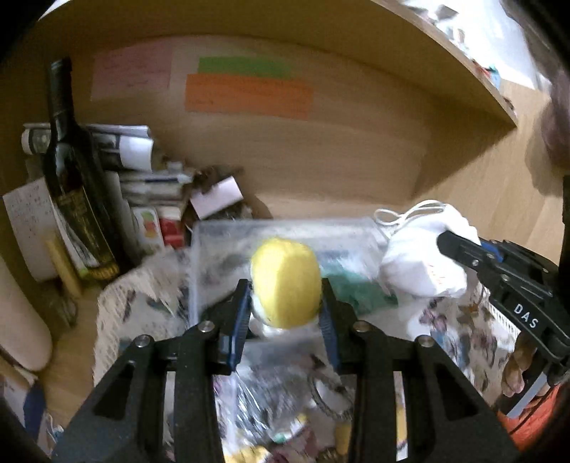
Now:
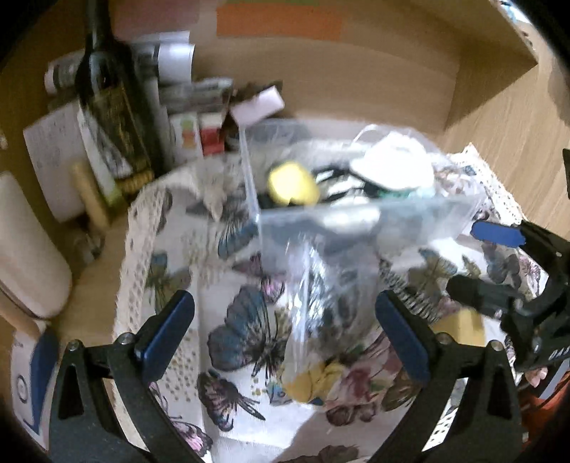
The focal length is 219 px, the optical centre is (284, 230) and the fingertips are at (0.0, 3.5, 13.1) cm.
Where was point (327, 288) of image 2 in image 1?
[250, 405]
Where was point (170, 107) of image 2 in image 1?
[131, 200]
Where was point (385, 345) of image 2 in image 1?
[304, 437]
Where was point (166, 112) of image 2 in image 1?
[128, 204]
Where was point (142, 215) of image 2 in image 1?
[110, 303]
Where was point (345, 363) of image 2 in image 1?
[269, 447]
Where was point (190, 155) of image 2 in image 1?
[153, 242]
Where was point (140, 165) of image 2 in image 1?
[105, 259]
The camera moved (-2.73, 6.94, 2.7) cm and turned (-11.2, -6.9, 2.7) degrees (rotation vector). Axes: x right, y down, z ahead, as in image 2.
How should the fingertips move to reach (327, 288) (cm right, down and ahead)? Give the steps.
In image 1: (250, 405)
Lens distortion: too large to triangulate
Depth by eye: about 11.5 cm
Right of the camera: about 2.3 cm
Down from the camera: about 3.2 cm
Offset = (right, down, depth) - fingertips = (2.3, 3.2, 11.5) - (0.0, 3.5, 13.1) = (2.3, -0.3, -1.6) cm
If I closed now, would that point be between the fingertips? maybe
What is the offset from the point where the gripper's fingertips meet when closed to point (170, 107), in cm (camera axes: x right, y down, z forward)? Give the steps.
In image 1: (131, 200)
Lens distortion: too large to triangulate
Depth by eye: about 19.7 cm
Right of the camera: about -13.0 cm
Down from the camera: about -14.1 cm
Offset = (right, down, depth) - fingertips = (-13.0, -14.1, 19.7) - (0.0, 3.5, 13.1) = (-13.0, -17.6, 6.6) cm
If I closed now, would that point be between the fingertips? no
